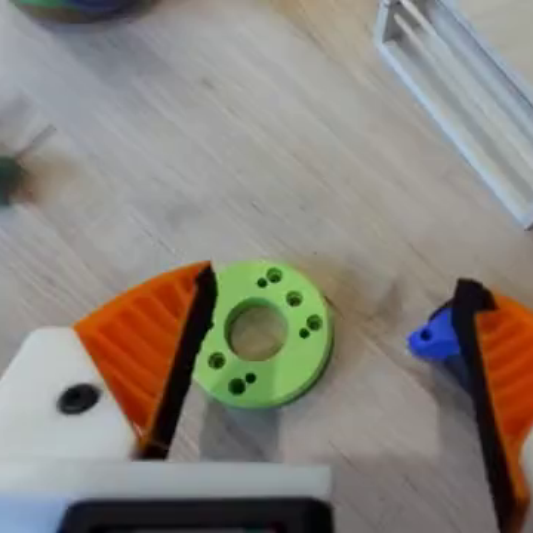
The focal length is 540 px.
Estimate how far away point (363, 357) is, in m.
0.33
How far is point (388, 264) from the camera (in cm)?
35.5
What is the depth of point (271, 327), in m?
0.33
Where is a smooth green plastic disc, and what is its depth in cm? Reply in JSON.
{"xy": [249, 384], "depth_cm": 30.7}
